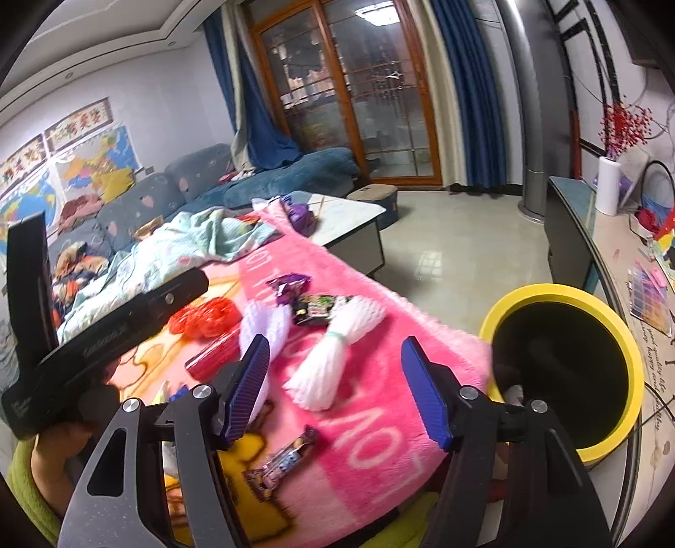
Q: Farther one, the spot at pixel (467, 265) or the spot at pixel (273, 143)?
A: the spot at pixel (273, 143)
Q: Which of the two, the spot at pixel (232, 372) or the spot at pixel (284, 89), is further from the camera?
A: the spot at pixel (284, 89)
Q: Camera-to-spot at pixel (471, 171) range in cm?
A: 162 cm
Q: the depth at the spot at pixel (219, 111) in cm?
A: 251 cm
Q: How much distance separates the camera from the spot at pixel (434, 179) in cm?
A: 205 cm
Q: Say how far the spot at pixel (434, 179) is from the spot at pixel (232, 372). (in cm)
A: 234 cm
